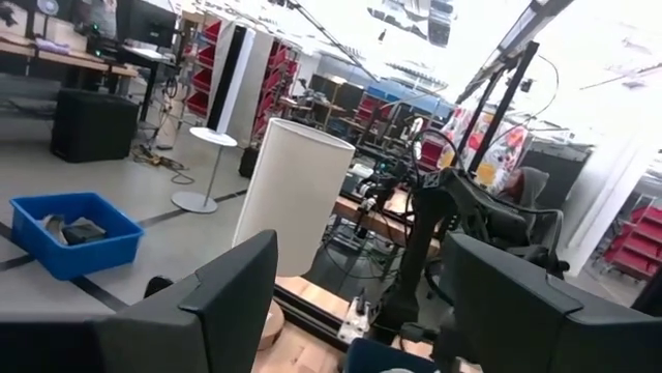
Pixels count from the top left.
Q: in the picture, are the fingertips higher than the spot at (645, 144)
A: No.
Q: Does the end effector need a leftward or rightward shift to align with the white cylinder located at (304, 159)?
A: Left for the white cylinder located at (304, 159).
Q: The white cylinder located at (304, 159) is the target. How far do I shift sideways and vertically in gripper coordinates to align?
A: Move the gripper 5.6 centimeters left and 7.8 centimeters down.
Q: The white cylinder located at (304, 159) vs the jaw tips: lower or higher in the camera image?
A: The white cylinder located at (304, 159) is higher in the camera image.
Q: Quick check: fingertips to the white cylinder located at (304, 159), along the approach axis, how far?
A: Around 40.9 centimeters forward.
